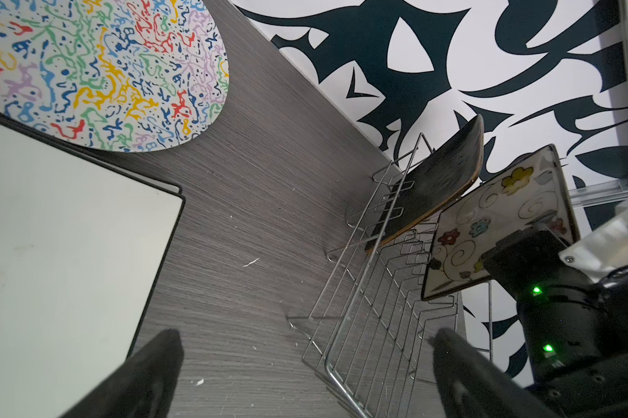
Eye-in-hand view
Determine how far the end effector tips are from the white plate seen at (19, 255).
1: 7.9 cm
2: 19.3 cm
3: 12.3 cm
2
Determine how far the end effector tips are from the flowered plate seen at (489, 222).
1: 14.1 cm
2: 23.5 cm
3: 39.0 cm
4: 65.0 cm
3
Determine how far the end effector tips are from the round plate seen at (80, 59).
1: 18.9 cm
2: 30.0 cm
2
